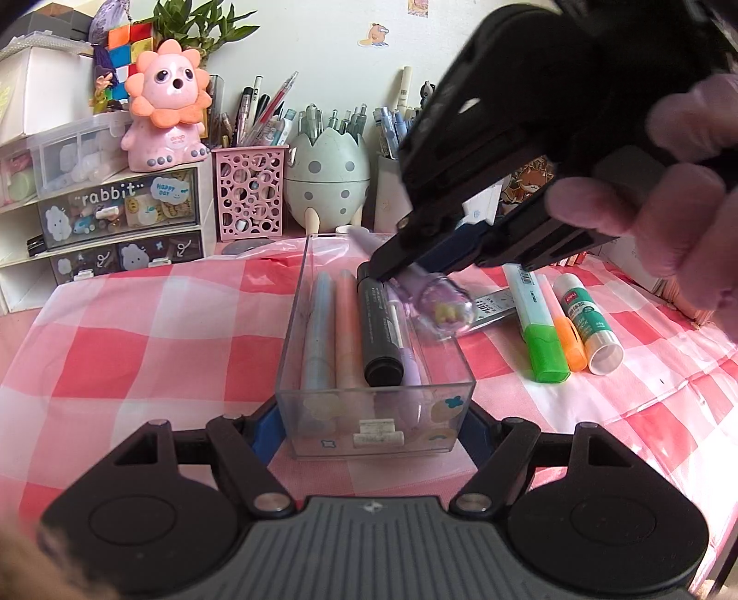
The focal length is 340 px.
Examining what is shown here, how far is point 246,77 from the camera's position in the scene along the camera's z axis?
0.966 ft

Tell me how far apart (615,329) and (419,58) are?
1.257ft

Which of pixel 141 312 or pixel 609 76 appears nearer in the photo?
pixel 609 76

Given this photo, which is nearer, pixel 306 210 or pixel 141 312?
pixel 141 312

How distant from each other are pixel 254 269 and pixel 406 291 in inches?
5.82

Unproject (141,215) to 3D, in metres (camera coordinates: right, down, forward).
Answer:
(-0.174, -0.080, 0.209)

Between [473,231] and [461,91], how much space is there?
8.3cm

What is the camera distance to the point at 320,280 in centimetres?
24.2

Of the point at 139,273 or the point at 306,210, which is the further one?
the point at 306,210

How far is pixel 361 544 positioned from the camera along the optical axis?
4.8 cm

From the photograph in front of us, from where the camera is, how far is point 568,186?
8.9 cm

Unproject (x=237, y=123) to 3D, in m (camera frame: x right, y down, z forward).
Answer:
(-0.140, -0.206, 0.296)

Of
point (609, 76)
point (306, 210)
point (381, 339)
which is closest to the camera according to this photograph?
point (609, 76)

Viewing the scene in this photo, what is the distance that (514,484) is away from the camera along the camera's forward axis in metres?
0.068

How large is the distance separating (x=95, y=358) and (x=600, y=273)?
1.655ft

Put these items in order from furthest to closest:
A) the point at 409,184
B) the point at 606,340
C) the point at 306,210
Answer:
the point at 306,210 > the point at 606,340 > the point at 409,184

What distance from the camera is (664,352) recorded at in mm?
236

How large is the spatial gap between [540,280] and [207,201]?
0.303 m

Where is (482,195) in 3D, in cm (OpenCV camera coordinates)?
(11.1, -12.5, 31.5)

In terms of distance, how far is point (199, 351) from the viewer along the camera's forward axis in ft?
0.601

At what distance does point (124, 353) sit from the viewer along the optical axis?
165 millimetres

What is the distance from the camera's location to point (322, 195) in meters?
0.318

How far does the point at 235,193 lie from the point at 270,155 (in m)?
0.053
